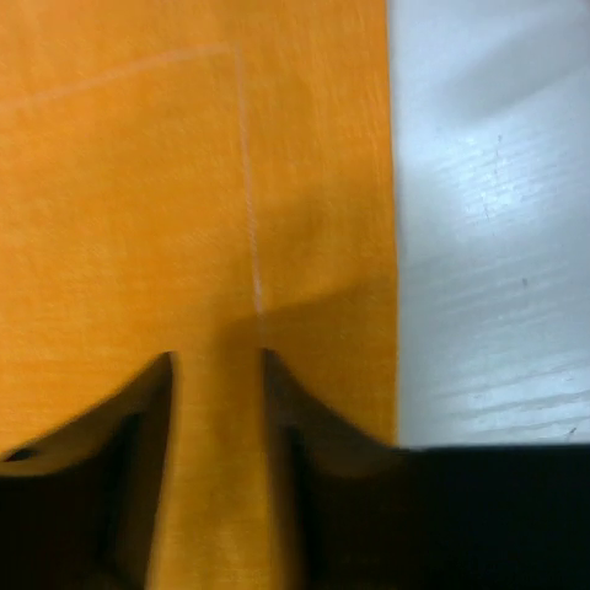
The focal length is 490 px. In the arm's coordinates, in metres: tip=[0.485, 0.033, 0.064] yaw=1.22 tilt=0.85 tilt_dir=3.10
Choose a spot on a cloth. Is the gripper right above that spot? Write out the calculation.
Cloth: at (89, 187)
Going straight down, the gripper lands at: (245, 346)
Error right in the image ~ -0.061 m
Error up in the image ~ 0.060 m
Image right, in the arm's axes = (cos(yaw), sin(yaw)) = (cos(1.22), sin(1.22)) = (0.344, 0.939)
Image up, in the arm's axes = (-sin(yaw), cos(yaw)) = (-0.939, 0.344)
Move = error right * image right + error up * image up = -0.061 * (0.344, 0.939) + 0.060 * (-0.939, 0.344) = (-0.077, -0.037) m
Goal = tip + move = (0.485, 0.033) + (-0.077, -0.037) = (0.408, -0.004) m
Distance to move = sqrt((-0.077)**2 + (-0.037)**2) = 0.085 m
Lined up (within 0.02 m)? 0.085 >= 0.02, so no
